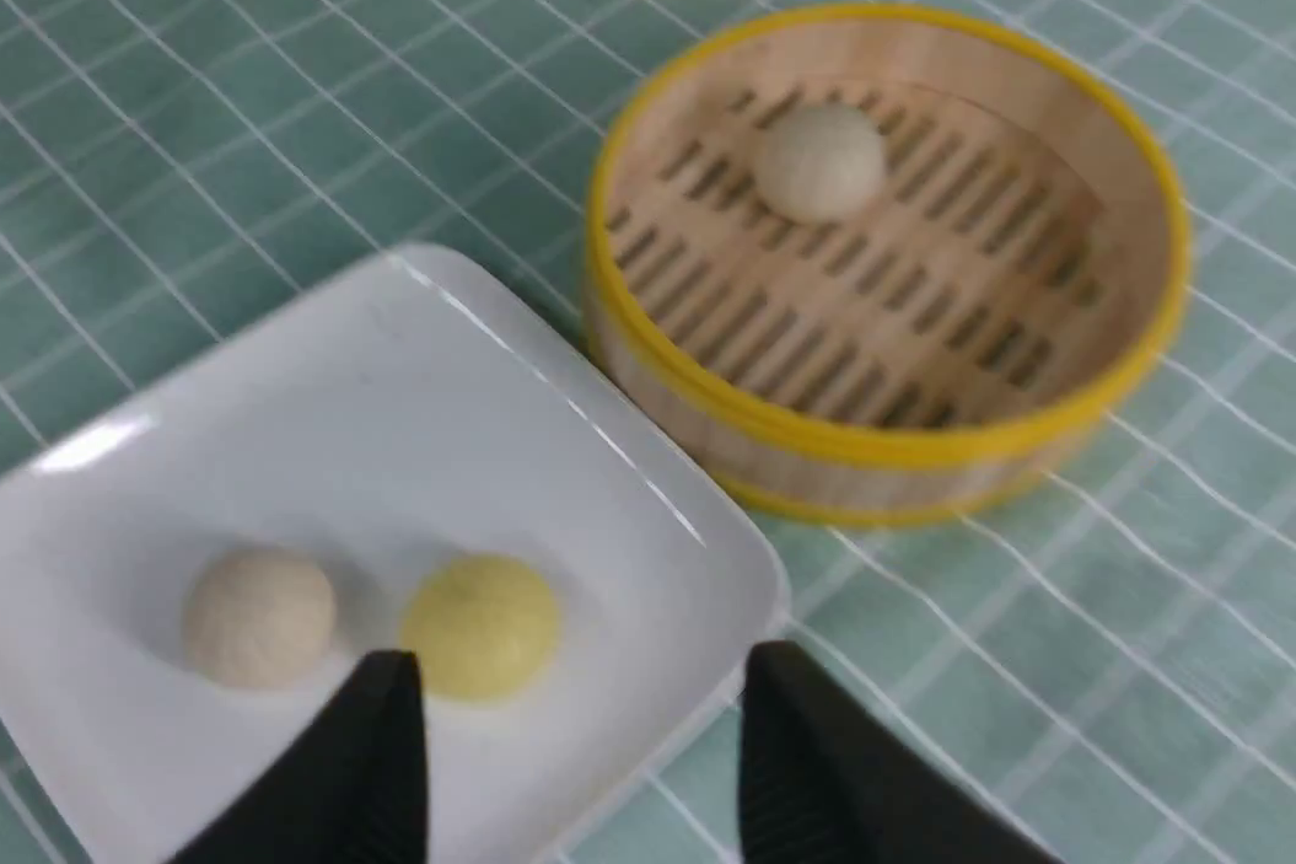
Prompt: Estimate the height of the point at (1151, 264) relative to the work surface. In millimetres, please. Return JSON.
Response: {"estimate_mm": 63}

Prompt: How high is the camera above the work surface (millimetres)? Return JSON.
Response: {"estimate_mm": 391}

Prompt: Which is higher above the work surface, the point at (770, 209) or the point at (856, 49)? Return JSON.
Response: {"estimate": "point at (856, 49)"}

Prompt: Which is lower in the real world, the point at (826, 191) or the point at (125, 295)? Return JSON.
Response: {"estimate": "point at (125, 295)"}

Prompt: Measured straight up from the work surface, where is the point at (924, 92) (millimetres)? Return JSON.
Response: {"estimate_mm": 39}

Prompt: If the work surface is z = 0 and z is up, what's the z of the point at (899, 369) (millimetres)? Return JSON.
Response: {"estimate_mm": 30}

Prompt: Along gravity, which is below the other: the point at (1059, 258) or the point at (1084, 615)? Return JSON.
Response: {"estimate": "point at (1084, 615)"}

